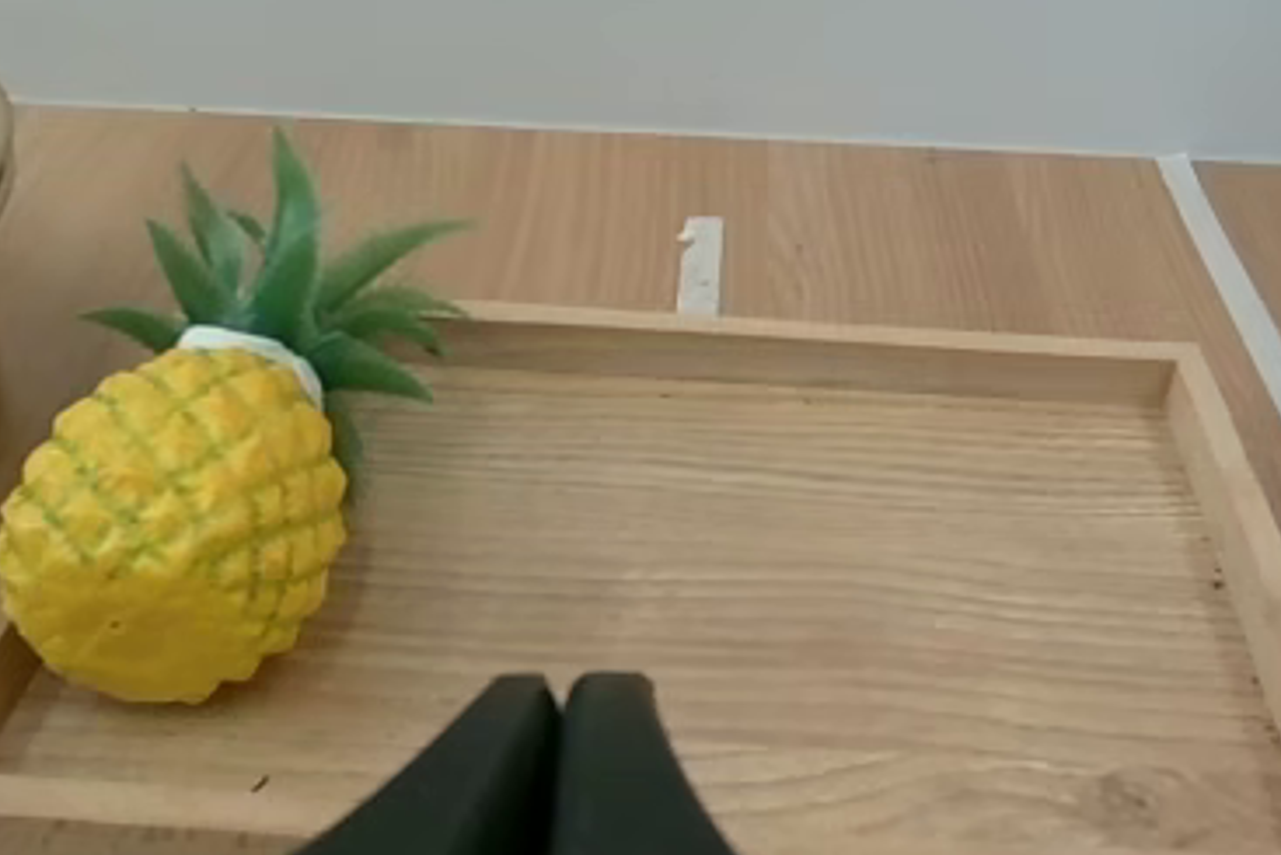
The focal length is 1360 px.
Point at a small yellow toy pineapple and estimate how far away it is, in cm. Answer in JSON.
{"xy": [172, 528], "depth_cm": 22.6}
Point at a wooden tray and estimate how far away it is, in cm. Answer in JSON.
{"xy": [958, 598], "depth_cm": 29.1}
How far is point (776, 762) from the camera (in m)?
0.254
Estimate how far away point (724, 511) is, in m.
0.311
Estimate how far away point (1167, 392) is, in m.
0.343
